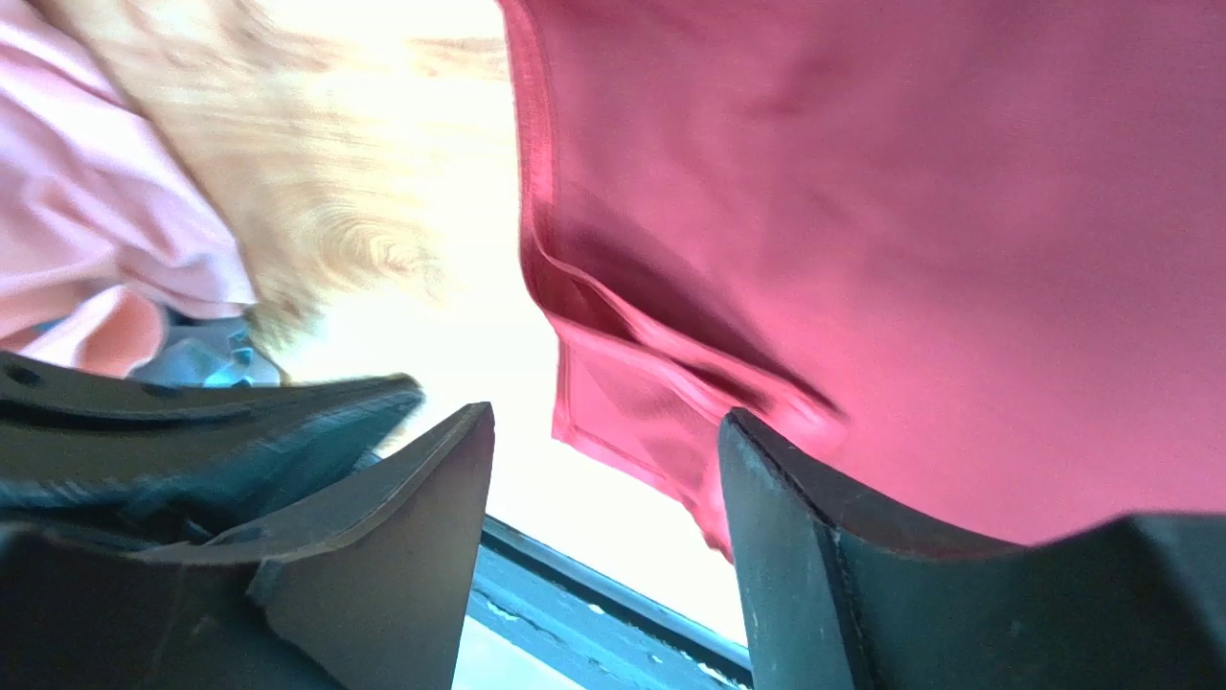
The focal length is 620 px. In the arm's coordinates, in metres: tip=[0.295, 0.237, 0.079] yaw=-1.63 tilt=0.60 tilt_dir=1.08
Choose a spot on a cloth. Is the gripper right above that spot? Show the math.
Cloth: pixel (874, 199)
Where the gripper would land: (718, 287)
Error right in the image: about 0.039 m
Error up in the image: about 0.038 m
Image right, in the arm's axes = (cos(yaw), sin(yaw)) = (cos(-1.63), sin(-1.63)) = (-0.059, -0.998)
Image up, in the arm's axes = (-sin(yaw), cos(yaw)) = (0.998, -0.059)
Move = error right * image right + error up * image up = 0.039 * (-0.059, -0.998) + 0.038 * (0.998, -0.059) = (0.036, -0.041) m
Target = tip + move = (0.295, 0.237) + (0.036, -0.041) = (0.331, 0.196) m
Length of the move = sqrt(0.036^2 + (-0.041)^2) = 0.055 m
Lined up (within 0.02 m)? 0.055 >= 0.02, so no
